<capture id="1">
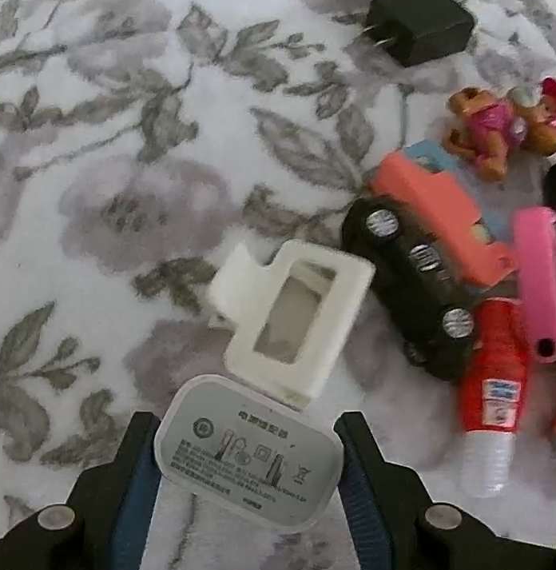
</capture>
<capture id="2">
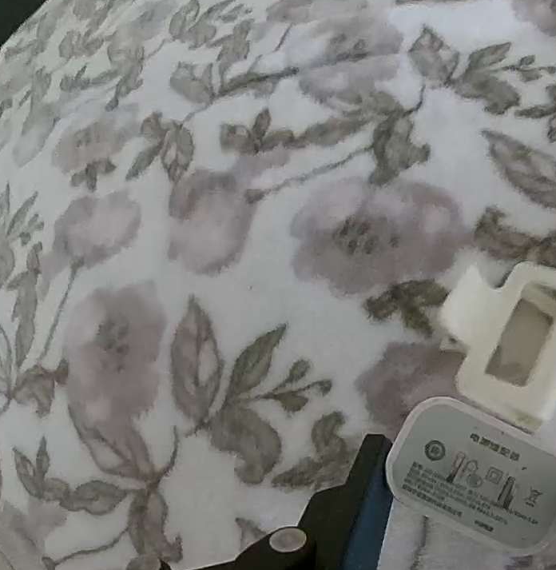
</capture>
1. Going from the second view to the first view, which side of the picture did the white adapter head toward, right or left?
left
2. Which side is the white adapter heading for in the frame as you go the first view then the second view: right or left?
right
